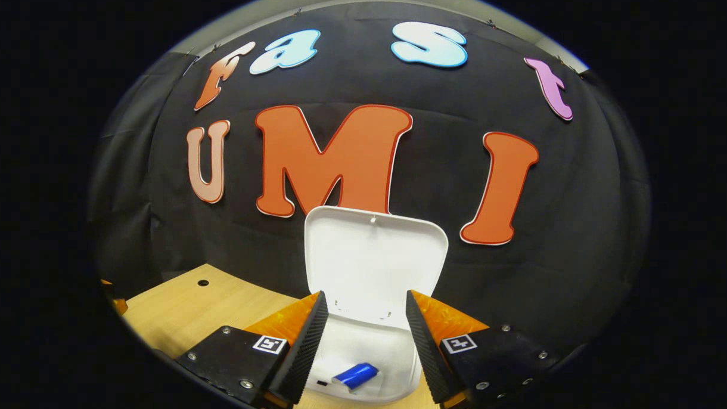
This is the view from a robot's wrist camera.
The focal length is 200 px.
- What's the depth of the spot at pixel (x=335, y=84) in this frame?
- around 32.9cm
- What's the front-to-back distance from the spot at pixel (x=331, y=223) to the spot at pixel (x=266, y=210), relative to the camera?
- around 20.1cm
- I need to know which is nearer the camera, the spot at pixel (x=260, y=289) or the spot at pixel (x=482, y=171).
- the spot at pixel (x=482, y=171)
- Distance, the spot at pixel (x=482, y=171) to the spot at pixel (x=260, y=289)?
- around 80.1cm
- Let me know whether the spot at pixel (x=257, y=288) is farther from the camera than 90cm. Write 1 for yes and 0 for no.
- 0
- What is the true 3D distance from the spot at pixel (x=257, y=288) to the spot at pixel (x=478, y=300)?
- around 76.5cm
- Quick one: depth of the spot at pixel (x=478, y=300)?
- around 43.4cm
